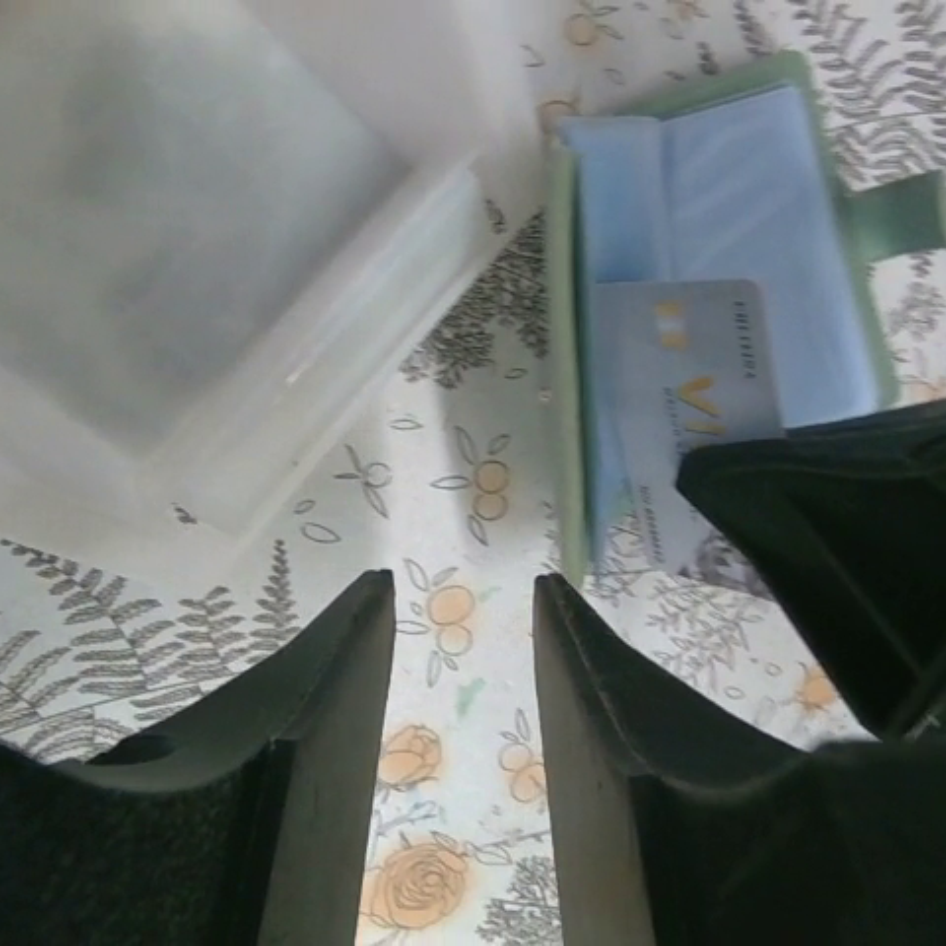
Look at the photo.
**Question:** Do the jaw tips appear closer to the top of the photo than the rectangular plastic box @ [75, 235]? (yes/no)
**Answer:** No.

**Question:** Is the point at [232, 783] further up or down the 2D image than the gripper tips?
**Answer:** The point at [232, 783] is further down in the 2D image.

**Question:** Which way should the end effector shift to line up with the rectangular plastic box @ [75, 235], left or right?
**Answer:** Pretty sure it's left.

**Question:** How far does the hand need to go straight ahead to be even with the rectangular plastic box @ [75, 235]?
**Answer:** 0.082 m forward.

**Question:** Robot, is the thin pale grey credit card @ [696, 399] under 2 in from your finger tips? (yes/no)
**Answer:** no

